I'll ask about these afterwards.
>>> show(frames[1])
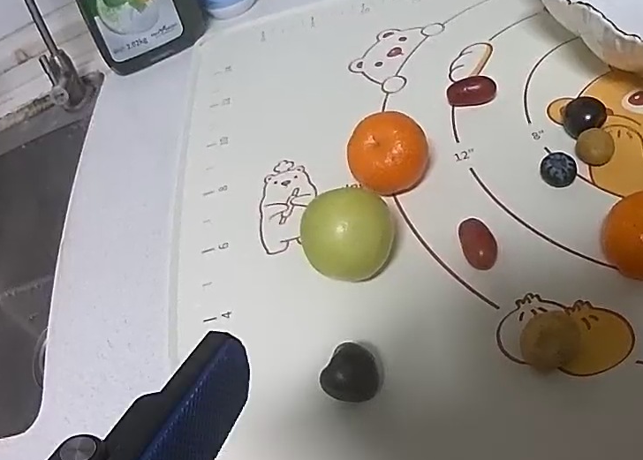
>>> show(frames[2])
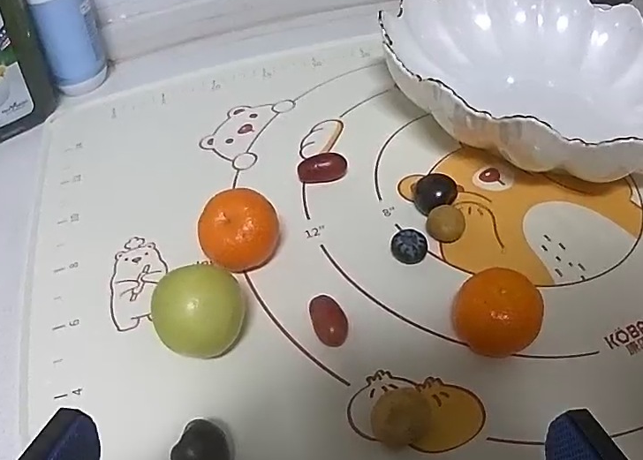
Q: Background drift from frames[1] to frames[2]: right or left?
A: left
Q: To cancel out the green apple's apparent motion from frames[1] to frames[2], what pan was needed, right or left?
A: left
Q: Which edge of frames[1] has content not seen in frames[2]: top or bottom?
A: bottom
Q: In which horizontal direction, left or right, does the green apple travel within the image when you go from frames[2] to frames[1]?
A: right
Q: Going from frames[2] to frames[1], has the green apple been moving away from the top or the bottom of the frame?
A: the bottom
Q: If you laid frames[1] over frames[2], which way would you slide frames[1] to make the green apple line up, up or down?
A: down
